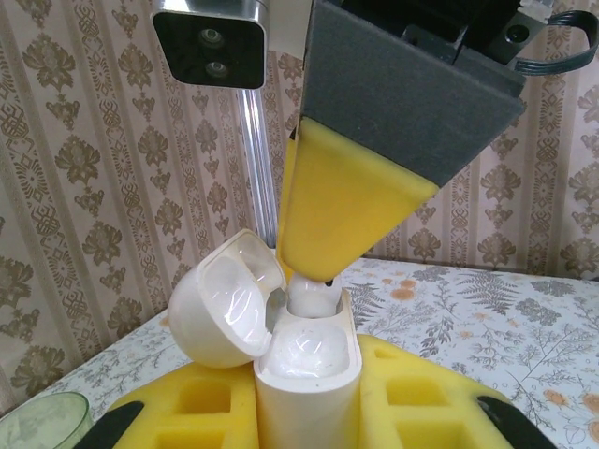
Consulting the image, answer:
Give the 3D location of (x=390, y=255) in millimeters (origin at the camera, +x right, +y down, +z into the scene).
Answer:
(203, 71, 843)

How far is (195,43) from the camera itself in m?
0.142

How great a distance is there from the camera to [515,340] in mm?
494

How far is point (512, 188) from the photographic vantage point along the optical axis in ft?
2.230

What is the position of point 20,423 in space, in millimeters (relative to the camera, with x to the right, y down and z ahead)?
(-262, 184, 336)

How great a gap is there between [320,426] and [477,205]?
74.2 centimetres

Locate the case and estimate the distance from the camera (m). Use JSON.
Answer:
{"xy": [307, 365], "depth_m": 0.069}

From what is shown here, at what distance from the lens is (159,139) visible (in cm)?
67.4

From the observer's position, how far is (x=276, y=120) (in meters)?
0.869

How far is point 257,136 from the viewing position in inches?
35.06

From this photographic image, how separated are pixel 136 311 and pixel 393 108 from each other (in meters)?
0.673

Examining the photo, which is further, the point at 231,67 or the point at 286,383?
the point at 231,67

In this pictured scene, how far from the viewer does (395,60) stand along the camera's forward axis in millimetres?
83

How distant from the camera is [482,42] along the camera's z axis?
11.0 cm

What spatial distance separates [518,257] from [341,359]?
0.767 metres

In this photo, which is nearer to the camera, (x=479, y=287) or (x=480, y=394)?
(x=480, y=394)

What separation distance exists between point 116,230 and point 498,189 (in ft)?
2.280

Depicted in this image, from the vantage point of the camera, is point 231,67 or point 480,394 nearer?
point 480,394
